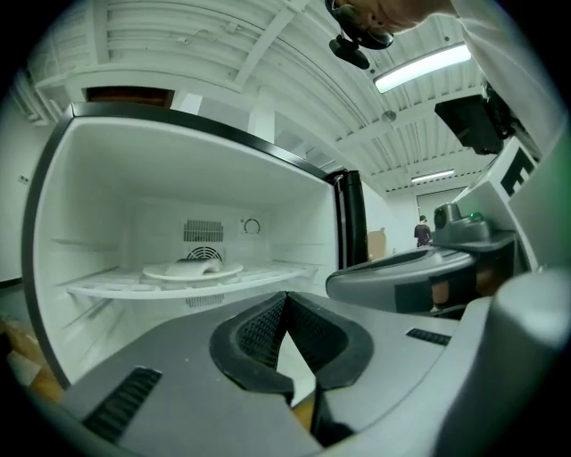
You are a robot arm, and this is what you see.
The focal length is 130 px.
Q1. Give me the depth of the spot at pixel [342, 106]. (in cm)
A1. about 195.0cm

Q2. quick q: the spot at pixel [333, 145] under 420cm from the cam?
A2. yep

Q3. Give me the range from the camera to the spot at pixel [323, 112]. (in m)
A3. about 2.132m

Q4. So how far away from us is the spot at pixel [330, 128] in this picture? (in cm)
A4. about 255.4cm

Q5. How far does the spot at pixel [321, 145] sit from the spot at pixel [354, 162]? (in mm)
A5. about 1428mm

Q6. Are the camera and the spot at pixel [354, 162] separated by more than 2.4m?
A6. yep

